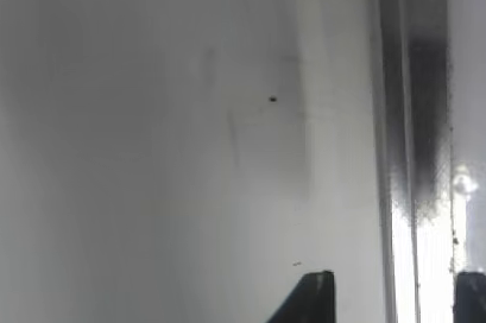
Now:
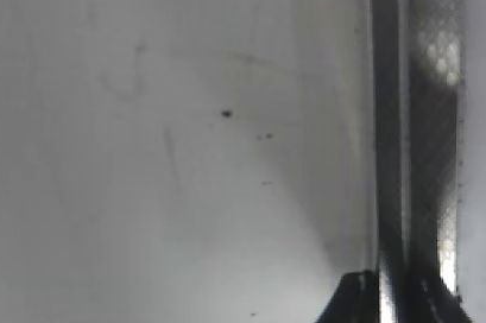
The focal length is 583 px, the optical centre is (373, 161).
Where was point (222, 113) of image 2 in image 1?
[270, 98]
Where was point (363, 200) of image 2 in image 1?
[376, 165]
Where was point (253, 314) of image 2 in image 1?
[292, 261]
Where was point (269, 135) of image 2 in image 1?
[304, 115]
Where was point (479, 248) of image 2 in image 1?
[469, 203]
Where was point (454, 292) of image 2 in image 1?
[451, 235]
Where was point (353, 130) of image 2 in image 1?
[368, 109]
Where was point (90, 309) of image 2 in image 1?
[166, 258]
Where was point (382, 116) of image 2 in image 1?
[389, 98]
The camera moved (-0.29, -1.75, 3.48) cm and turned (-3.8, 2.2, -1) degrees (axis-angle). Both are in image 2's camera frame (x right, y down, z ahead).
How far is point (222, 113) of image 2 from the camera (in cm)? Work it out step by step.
Match in image 1: (270, 98)
Lens distortion: small
Without the rotation = (270, 98) rotated by (3.8, -2.2, 1) degrees = (247, 56)
Shift in y = 56 - 113 = -57 px
Pixels from centre = 56 - 161 = -105 px
Depth = (focal length * move down - pixels from centre * move ahead) / shift = (583 * (-1.75) - (-105) * 3.48) / (-57) = (-1020.25 - (-365.4)) / (-57) = -654.85 / (-57) = 11.5 cm
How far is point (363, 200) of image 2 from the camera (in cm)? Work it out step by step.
Match in image 1: (376, 165)
Lens distortion: small
Without the rotation = (376, 165) rotated by (3.8, -2.2, 1) degrees = (354, 126)
Shift in y = 126 - 200 = -74 px
Pixels from centre = 126 - 161 = -35 px
Depth = (focal length * move down - pixels from centre * move ahead) / shift = (583 * (-1.75) - (-35) * 3.48) / (-74) = (-1020.25 - (-121.8)) / (-74) = -898.45 / (-74) = 12.1 cm
